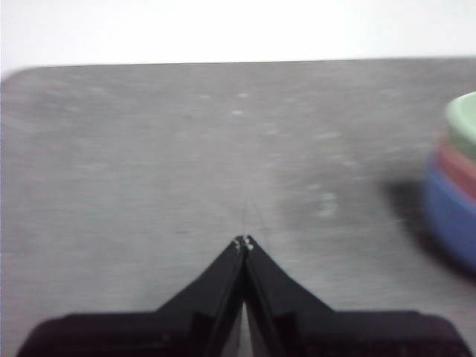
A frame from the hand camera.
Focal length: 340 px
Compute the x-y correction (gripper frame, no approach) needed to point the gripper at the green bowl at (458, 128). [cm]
15 cm to the right, 2 cm up
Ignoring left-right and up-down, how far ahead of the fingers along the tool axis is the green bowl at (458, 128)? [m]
0.12 m
